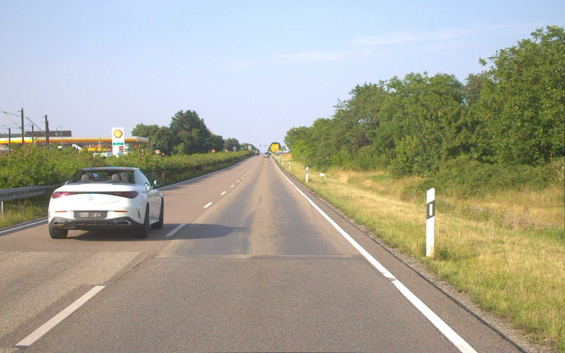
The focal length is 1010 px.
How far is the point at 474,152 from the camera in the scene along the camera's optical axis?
5861cm

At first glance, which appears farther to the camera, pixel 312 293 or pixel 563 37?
pixel 563 37

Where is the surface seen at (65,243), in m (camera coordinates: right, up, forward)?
(-3.91, -1.27, 18.34)

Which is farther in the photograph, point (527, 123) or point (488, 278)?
point (527, 123)

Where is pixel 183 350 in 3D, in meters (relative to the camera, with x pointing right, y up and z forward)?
(-0.78, -1.43, 8.15)

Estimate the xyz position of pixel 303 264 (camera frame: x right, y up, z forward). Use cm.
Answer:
(33, -135, 1492)

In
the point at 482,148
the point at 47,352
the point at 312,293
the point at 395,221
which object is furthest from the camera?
the point at 482,148

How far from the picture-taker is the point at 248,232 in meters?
21.6

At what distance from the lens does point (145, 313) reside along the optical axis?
1002 cm

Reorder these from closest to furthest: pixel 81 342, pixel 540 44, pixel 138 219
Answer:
pixel 81 342 < pixel 138 219 < pixel 540 44

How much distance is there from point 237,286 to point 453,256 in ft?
16.1

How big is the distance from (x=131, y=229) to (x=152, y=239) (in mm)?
1916

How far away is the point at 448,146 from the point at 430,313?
50.2 meters

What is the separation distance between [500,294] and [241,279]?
3.30 meters

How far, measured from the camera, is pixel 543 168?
179 ft

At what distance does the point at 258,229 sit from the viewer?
22166mm

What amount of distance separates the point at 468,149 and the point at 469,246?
40963 mm

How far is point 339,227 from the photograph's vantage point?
23118 mm

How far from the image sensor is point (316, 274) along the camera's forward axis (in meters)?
13.6

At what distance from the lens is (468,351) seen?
8.23 m

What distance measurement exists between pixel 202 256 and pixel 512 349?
8545 millimetres

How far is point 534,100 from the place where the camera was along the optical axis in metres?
64.5

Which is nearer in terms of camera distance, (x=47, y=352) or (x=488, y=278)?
(x=47, y=352)
